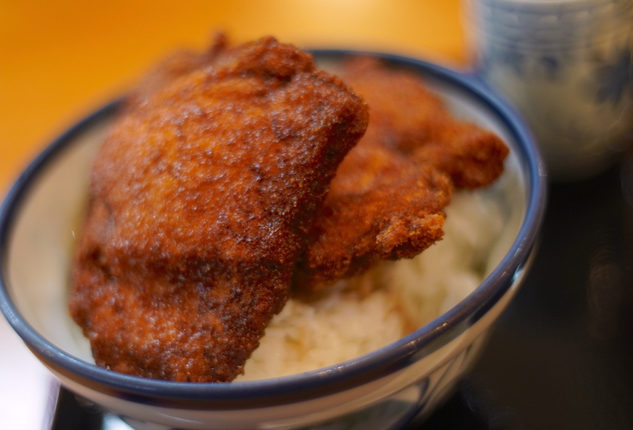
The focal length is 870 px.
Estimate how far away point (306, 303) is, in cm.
24.4
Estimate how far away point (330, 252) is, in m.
0.225
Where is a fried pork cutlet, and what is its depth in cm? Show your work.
Pixel: (206, 210)
Edges: (120, 370), (295, 48)
Apparent span = √((295 − 120)² + (370 − 48)²) = 366 px
True span ≈ 9.5 cm
Depth = focal length × true span ÷ apparent span = 870 × 9.5 ÷ 366 = 22.6 cm
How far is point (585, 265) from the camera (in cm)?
28.8
